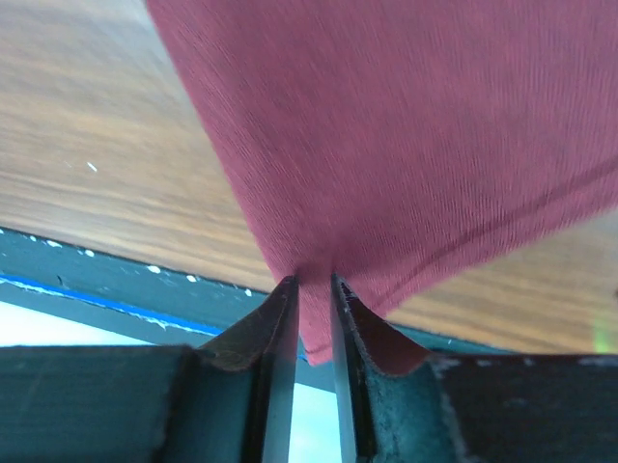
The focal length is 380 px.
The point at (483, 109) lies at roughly 0.10 m from the camera.
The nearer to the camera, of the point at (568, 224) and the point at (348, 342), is the point at (348, 342).
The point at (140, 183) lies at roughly 0.17 m from the camera.
